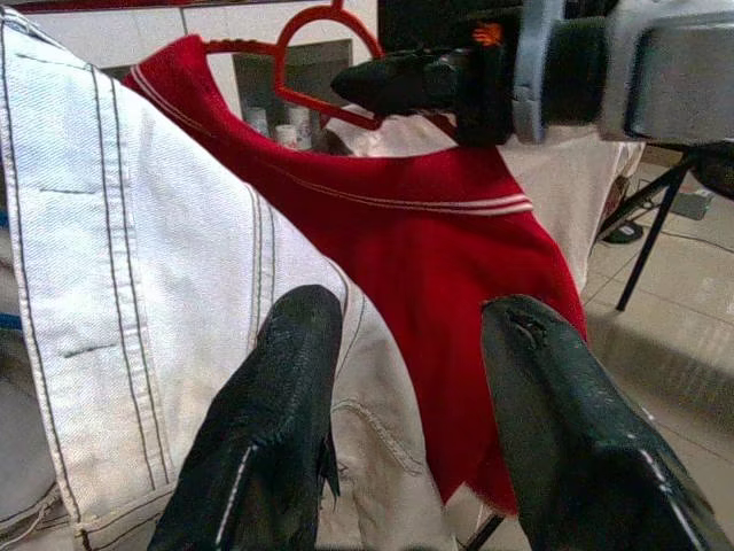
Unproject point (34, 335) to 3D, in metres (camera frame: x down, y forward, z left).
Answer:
(0.016, 0.120, 0.087)

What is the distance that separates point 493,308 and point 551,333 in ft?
0.062

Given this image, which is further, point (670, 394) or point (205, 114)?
point (670, 394)

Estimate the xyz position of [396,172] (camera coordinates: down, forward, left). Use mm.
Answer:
(-57, 263, -14)

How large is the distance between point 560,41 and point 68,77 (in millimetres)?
186

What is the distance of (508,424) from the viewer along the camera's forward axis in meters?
0.081

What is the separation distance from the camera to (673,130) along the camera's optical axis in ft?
0.618

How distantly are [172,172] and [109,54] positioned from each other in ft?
1.743

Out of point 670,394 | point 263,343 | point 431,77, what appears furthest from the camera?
point 670,394

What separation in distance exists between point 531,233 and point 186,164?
0.183 meters

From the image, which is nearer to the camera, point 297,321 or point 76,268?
point 297,321

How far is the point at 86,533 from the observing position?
0.430 feet

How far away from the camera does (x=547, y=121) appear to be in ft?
0.737

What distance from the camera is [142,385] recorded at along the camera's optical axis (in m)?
0.138

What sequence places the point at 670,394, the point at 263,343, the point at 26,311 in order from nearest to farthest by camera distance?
the point at 263,343 < the point at 26,311 < the point at 670,394

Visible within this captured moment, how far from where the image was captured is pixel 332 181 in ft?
0.920

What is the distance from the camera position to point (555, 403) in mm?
65

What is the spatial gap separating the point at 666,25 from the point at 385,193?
150 millimetres

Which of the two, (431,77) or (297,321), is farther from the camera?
(431,77)

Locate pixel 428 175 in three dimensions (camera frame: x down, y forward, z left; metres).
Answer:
(-0.055, 0.258, -0.031)

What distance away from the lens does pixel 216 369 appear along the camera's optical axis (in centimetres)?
15.7

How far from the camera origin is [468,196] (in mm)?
259

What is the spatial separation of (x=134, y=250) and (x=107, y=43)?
543 millimetres
